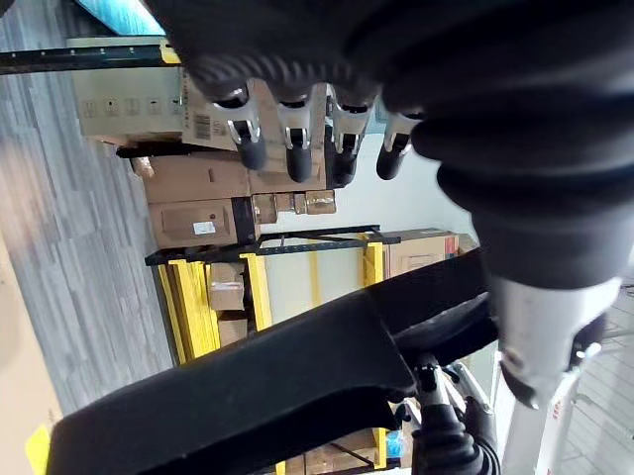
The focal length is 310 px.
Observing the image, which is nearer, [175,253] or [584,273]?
[584,273]

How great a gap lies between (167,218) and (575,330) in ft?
6.035

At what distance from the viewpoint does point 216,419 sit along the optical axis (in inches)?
5.92

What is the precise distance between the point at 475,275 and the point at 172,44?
0.192 metres

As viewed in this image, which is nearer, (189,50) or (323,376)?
(189,50)

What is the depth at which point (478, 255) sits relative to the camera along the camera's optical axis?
8.20 inches

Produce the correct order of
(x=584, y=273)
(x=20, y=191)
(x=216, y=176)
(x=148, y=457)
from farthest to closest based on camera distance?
(x=216, y=176) > (x=20, y=191) > (x=148, y=457) > (x=584, y=273)

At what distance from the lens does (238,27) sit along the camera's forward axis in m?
0.059

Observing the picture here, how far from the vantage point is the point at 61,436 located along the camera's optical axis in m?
0.156

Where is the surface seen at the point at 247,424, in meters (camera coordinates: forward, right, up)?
(0.147, -0.037, -0.080)

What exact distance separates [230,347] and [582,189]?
0.172 m

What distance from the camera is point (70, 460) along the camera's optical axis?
0.148 m

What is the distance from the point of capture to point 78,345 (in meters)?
1.164

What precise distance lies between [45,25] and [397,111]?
1495 mm

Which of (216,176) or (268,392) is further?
(216,176)

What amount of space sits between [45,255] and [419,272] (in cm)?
129.4

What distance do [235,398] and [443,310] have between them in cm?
12.7

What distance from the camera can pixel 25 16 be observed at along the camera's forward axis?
36.21 inches

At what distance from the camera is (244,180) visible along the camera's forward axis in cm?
165.0

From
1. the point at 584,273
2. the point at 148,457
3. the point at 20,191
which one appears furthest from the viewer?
the point at 20,191

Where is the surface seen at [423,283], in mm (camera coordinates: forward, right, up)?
(198, 63, -18)

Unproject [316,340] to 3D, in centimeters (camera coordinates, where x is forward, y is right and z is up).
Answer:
(16.8, -0.5, -4.7)

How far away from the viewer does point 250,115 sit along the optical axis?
13.4 cm
